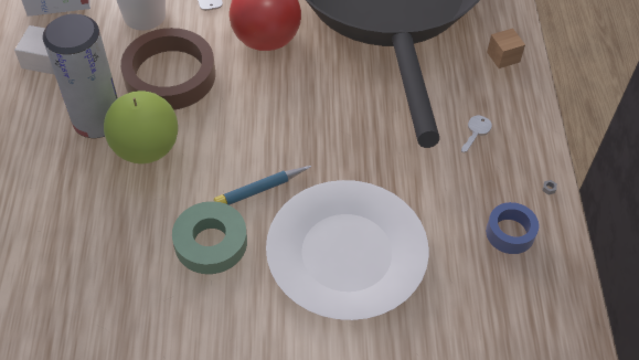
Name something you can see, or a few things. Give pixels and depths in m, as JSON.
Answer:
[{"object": "cube", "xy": [506, 48], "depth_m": 0.950}, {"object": "plate", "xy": [347, 250], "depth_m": 0.823}]

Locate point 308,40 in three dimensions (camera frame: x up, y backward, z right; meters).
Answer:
(0.162, -0.992, -0.013)

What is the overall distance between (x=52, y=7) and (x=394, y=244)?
0.500 meters

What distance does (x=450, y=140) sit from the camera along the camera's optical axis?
90.8 centimetres

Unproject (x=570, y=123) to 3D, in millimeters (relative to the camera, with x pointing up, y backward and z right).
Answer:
(124, -1876, 549)

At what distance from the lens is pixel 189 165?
88.5 cm

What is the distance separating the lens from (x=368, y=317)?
77.0cm

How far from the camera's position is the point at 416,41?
3.223ft

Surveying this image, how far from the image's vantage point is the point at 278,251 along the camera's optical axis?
81.1 cm

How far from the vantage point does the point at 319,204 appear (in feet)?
2.774

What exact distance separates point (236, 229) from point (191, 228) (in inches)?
1.71

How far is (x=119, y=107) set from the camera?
0.842 meters

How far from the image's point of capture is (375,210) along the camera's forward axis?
84.4 cm
